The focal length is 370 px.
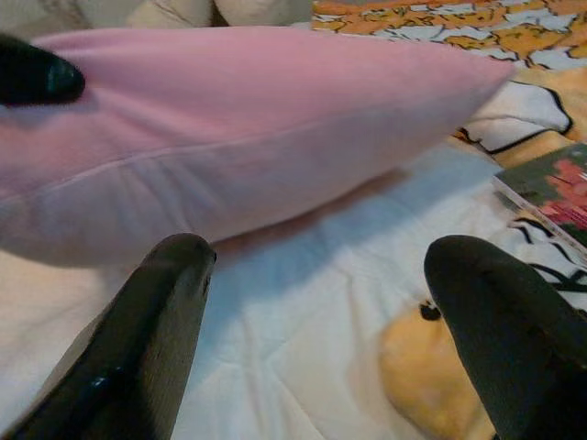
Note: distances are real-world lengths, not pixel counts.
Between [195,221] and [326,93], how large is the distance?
119 mm

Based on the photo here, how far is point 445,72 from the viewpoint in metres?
0.286

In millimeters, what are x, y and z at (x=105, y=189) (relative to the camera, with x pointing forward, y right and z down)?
(197, -100, -16)

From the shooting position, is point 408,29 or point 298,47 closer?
point 298,47

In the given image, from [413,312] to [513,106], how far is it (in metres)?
0.292

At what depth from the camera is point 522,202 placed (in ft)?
1.018

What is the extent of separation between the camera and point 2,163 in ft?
0.571

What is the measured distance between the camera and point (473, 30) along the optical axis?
2.648ft

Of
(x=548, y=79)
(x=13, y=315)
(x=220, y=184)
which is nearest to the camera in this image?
(x=220, y=184)

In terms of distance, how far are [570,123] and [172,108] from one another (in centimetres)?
38.9

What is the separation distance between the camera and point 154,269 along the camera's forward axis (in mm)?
77

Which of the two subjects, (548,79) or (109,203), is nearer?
(109,203)

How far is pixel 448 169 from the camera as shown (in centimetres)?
39.1

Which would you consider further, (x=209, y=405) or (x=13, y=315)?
(x=13, y=315)

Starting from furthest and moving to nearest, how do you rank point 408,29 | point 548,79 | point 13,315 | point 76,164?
point 408,29 → point 548,79 → point 13,315 → point 76,164

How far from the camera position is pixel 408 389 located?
0.209 m

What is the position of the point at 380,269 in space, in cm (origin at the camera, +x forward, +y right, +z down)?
(29.4, 6.9, 4.0)

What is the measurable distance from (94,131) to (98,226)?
0.052 m

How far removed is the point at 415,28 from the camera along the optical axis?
0.867 m

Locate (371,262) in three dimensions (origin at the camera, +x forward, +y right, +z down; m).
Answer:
(0.300, 0.063, 0.036)

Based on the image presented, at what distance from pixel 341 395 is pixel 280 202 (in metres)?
0.134

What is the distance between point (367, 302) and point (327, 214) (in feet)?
0.339

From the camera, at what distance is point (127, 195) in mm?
206
